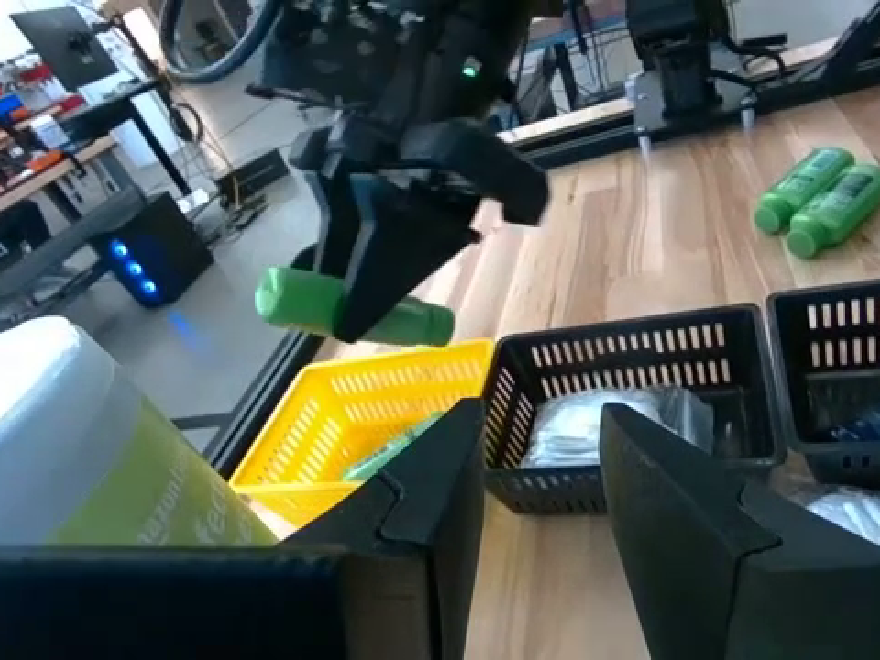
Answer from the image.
Input: Is the bottle at (279, 296) lost if only the left half of the frame is kept?
Output: no
Input: Swiping the bottle at (279, 296) away from the gripper: left or right, from the camera's view?
Output: left
